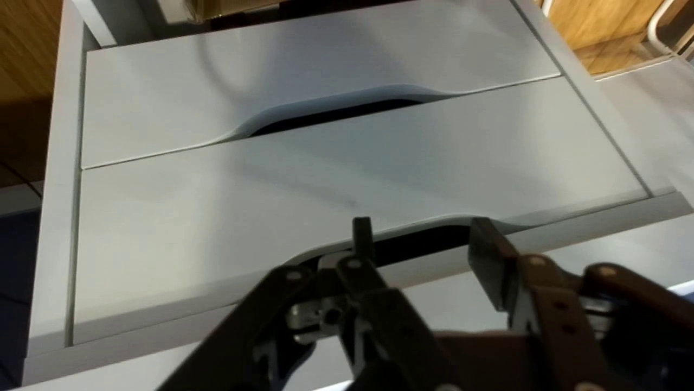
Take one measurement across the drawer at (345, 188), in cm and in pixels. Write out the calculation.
Real span ~ 31.0 cm
Edges: (77, 257), (597, 125)
Apparent span = sqrt((597 - 77)**2 + (257 - 125)**2) = 536 px
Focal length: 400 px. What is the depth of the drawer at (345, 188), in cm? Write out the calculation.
Depth = focal length * real span / apparent span = 400 * 31.0 / 536 = 23.1 cm
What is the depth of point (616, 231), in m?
0.216
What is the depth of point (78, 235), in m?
0.207
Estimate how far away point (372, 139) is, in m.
0.245
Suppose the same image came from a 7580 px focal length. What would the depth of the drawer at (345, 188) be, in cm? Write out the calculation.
Depth = focal length * real span / apparent span = 7580 * 31.0 / 536 = 438.4 cm
